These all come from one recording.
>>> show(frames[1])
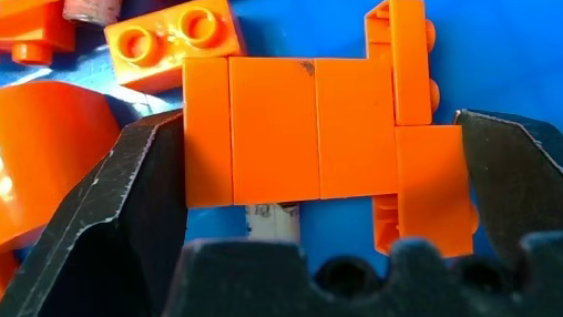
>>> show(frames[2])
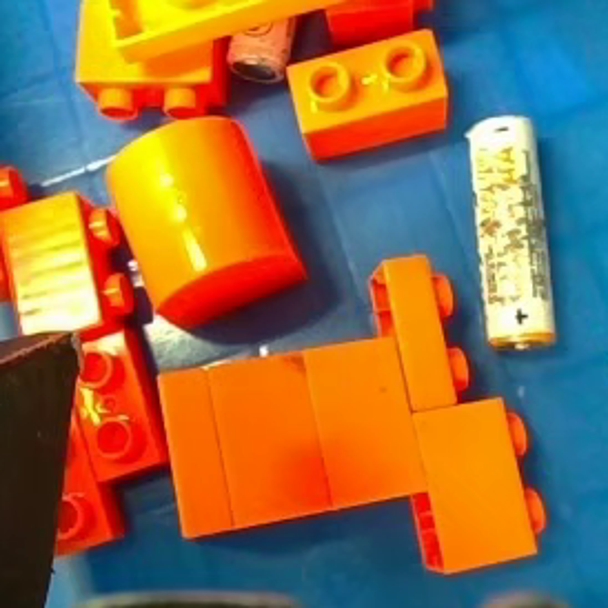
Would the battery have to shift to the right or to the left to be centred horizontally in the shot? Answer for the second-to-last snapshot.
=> right
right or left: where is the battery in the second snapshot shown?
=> right
